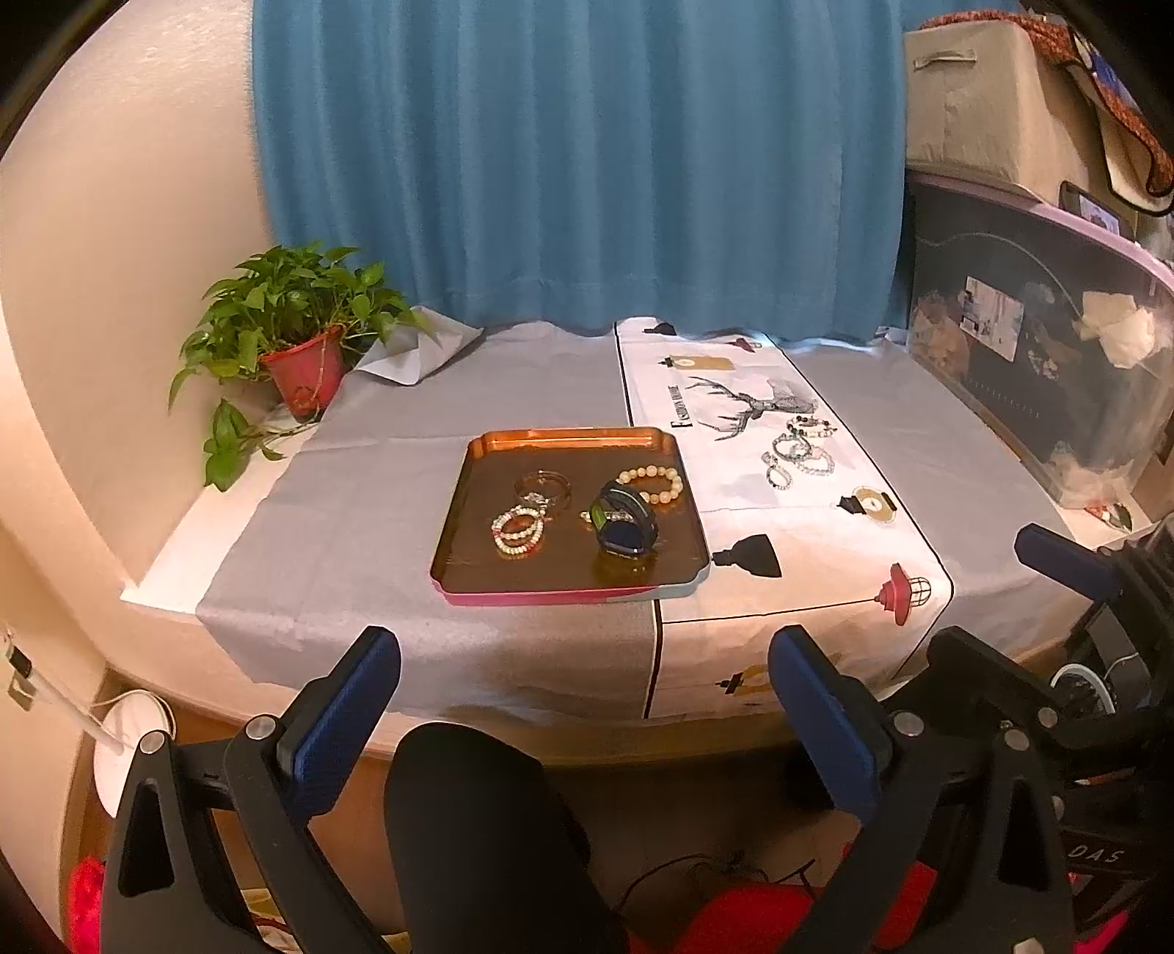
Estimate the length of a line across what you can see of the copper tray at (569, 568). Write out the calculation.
Actual span ≈ 26.0 cm
Edges: (445, 520), (696, 511)
Span in the image = √((696 − 445)² + (520 − 511)²) = 251 px
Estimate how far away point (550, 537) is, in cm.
44.0
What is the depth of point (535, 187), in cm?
68.6
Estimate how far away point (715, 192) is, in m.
0.633
